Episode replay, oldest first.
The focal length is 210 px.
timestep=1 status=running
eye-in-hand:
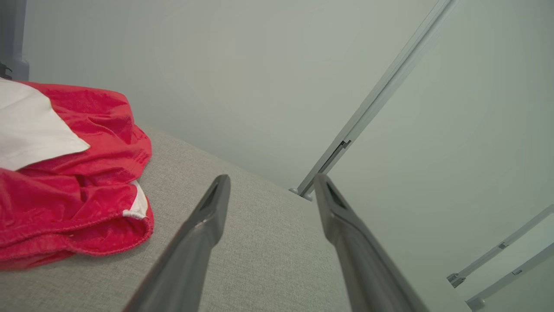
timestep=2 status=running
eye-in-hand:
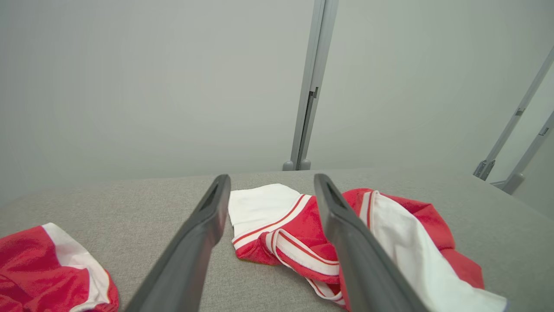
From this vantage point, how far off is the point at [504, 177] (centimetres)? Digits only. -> 117.2
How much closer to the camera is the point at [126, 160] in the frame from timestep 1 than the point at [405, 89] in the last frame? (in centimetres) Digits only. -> 49.5
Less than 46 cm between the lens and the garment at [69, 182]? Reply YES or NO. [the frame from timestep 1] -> YES
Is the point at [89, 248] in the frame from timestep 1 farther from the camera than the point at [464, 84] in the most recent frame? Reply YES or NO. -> NO
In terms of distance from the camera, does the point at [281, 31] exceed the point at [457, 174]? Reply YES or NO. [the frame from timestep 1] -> NO
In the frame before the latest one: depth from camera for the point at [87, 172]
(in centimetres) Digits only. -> 20.9
